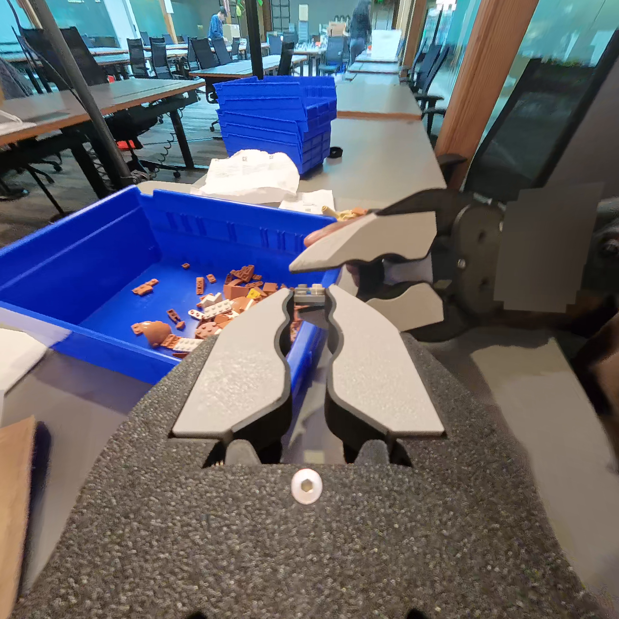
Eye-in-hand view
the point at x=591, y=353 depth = 278 mm
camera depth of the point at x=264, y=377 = 78 mm
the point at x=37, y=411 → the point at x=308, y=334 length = 261 mm
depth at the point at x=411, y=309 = 159 mm
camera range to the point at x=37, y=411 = 241 mm
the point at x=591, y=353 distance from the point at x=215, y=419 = 388 mm
